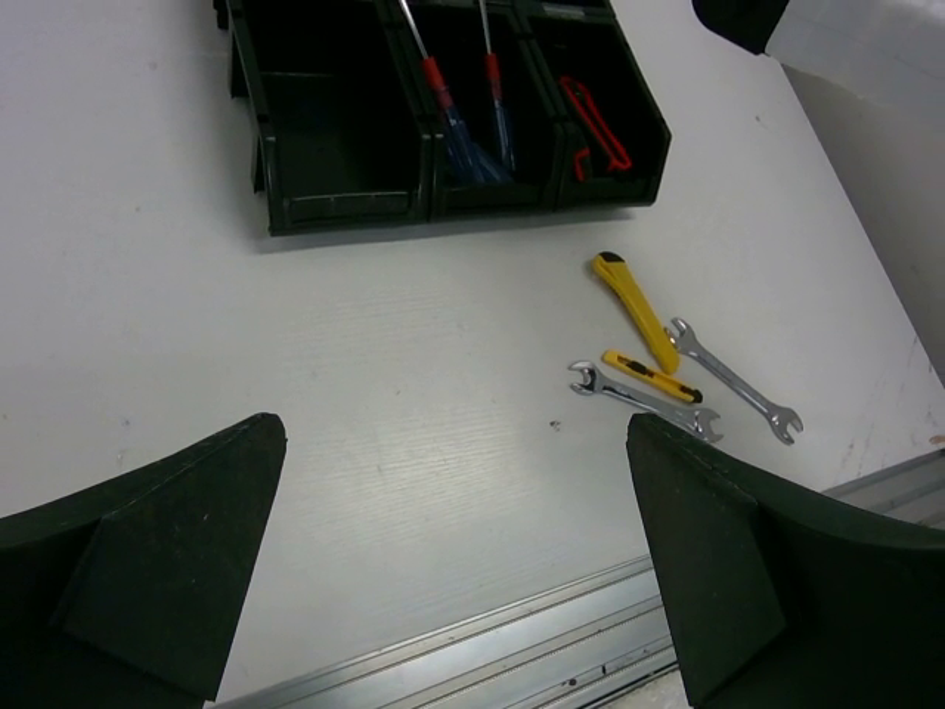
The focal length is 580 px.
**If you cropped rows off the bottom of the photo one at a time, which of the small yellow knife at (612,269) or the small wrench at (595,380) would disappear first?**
the small wrench

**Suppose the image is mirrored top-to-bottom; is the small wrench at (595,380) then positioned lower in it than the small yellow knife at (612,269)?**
no

